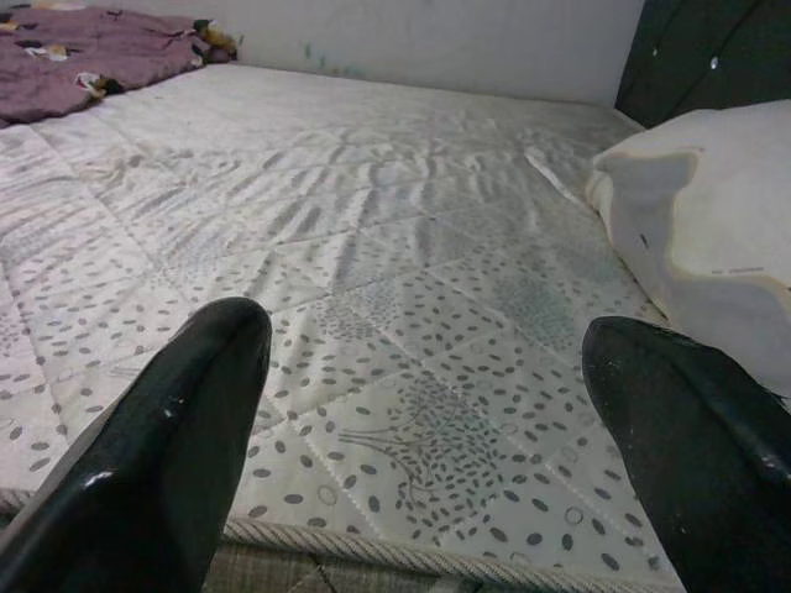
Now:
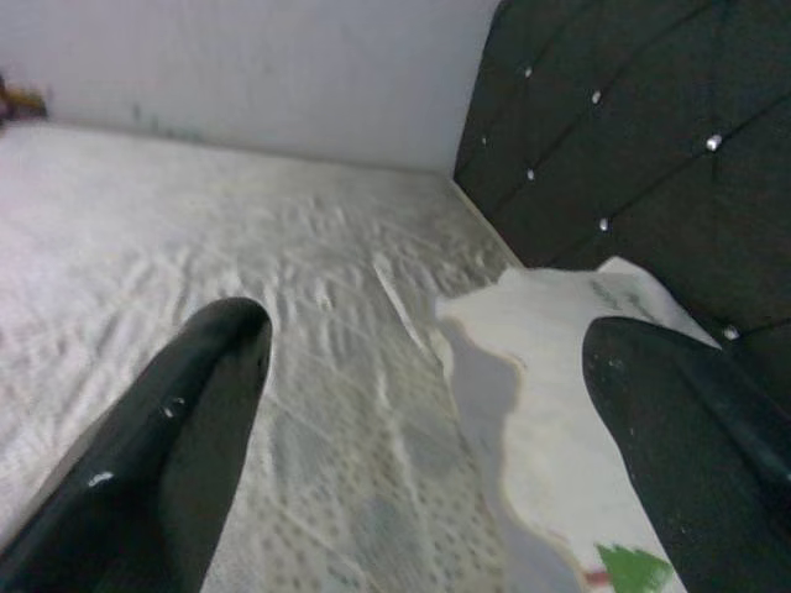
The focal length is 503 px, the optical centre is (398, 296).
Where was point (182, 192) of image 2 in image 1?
[343, 101]
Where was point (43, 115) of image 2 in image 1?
[234, 56]
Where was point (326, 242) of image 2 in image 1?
[477, 136]
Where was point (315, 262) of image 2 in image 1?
[465, 145]
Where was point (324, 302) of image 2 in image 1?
[473, 165]
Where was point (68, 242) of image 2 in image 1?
[247, 117]
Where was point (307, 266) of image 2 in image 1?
[456, 147]
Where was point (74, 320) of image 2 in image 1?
[247, 153]
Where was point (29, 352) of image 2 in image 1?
[210, 163]
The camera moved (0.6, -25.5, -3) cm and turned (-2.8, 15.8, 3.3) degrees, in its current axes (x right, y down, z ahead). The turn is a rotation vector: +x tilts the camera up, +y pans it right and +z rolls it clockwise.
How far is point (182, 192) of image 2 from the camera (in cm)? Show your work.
Match in image 1: (343, 101)
Lens distortion: small
Corrected for the turn = (343, 101) rotated by (2.8, -15.8, -3.3) degrees = (178, 64)
Shift in y = 64 - 192 = -128 px
Pixels from centre = 64 - 296 = -232 px
Depth = (focal length · move down - pixels from centre · move ahead) / shift = (503 · (-25.5) - (-232) · (-3)) / (-128) = (-12826.5 - 696) / (-128) = -13522.5 / (-128) = 105.6 cm
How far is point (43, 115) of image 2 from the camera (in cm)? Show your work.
Match in image 1: (234, 56)
Lens distortion: small
Corrected for the turn = (234, 56) rotated by (2.8, -15.8, -3.3) degrees = (35, 1)
Shift in y = 1 - 115 = -114 px
Pixels from centre = 1 - 296 = -295 px
Depth = (focal length · move down - pixels from centre · move ahead) / shift = (503 · (-25.5) - (-295) · (-3)) / (-114) = (-12826.5 - 885) / (-114) = -13711.5 / (-114) = 120.3 cm
